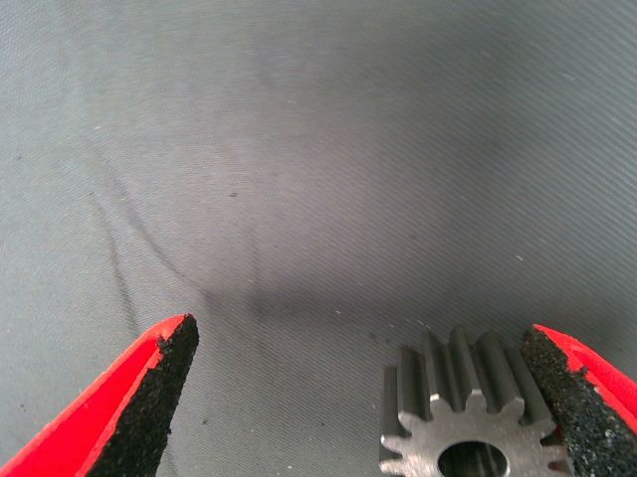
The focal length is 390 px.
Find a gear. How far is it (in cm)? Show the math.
Location: (470, 404)
Edges: (383, 402), (543, 402)
Size in pixels = 543 - 383 = 160 px
Physical size ≈ 3.3 cm
Depth = focal length × physical size / size in pixels = 390 × 3.3 / 160 = 8.0 cm
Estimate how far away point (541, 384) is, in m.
0.086
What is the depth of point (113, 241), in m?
0.106
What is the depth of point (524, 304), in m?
0.094
